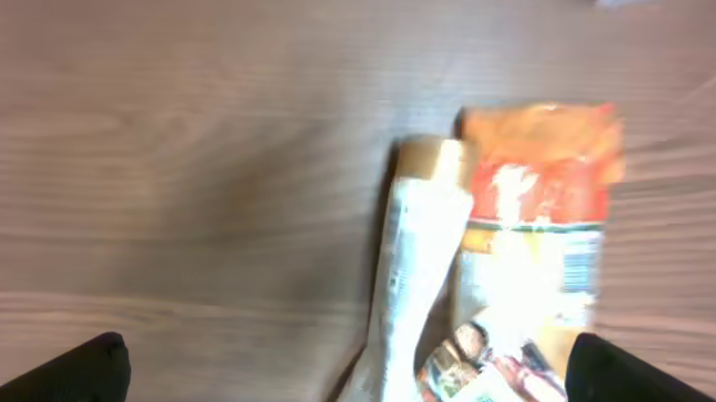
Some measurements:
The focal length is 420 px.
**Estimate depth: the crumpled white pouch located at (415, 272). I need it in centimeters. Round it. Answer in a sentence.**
The crumpled white pouch located at (415, 272) lies at roughly 23 cm from the camera.

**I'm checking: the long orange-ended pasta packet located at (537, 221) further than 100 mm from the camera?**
Yes.

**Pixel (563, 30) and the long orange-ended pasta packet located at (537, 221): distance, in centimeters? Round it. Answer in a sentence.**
The estimated distance from the long orange-ended pasta packet located at (537, 221) to pixel (563, 30) is 12 cm.

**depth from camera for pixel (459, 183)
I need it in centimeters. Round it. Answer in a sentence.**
From the viewpoint of this photo, pixel (459, 183) is 23 cm away.

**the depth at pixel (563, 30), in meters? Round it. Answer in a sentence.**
Seen from the camera, pixel (563, 30) lies at a depth of 0.27 m.

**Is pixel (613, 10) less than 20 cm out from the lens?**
No.

